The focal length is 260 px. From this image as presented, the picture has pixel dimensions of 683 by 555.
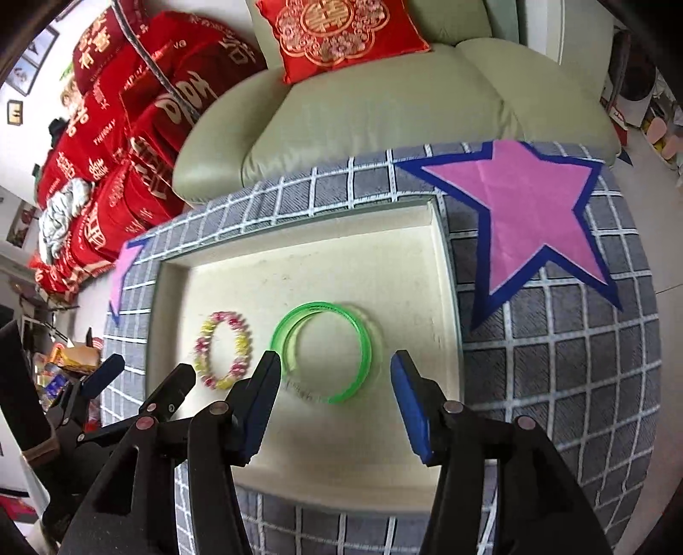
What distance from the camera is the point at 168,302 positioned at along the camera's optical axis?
26.2 cm

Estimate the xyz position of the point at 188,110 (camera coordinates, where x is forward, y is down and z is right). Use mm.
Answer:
(579, -565, -457)

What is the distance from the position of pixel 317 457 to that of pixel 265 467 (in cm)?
5.2

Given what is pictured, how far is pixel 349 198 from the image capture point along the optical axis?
0.754 ft

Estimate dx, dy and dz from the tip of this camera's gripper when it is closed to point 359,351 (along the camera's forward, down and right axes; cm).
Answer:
(5.7, 0.7, 1.7)

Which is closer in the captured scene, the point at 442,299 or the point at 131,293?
the point at 442,299

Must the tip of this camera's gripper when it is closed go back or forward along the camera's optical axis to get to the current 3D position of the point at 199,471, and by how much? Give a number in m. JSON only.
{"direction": "back", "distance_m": 0.080}

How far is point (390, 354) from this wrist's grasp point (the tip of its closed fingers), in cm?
6.4

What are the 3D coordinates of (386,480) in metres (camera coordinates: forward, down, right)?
(0.152, 0.138, 0.037)

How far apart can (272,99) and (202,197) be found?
31.9cm

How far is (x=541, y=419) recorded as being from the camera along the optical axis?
128mm

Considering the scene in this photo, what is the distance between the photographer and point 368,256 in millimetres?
206

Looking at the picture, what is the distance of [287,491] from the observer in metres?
0.151

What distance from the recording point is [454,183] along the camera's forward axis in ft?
0.657

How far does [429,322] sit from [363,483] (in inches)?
5.10

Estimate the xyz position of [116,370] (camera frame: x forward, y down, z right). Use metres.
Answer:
(0.173, 0.074, -0.204)

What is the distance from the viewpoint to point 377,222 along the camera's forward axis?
0.196 meters

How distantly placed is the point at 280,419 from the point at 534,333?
20.7cm

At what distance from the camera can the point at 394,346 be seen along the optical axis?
180 mm

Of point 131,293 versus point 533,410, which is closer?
point 533,410

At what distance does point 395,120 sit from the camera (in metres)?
0.364

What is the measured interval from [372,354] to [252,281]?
0.130 meters

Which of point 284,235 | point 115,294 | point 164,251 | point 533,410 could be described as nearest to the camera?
point 533,410

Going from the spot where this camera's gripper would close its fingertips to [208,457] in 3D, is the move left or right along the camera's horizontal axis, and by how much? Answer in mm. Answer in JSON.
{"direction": "left", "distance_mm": 35}

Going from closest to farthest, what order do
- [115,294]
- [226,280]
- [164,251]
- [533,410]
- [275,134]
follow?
[533,410] → [226,280] → [164,251] → [115,294] → [275,134]

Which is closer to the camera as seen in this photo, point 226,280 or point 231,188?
point 226,280

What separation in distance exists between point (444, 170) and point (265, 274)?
7.52 inches
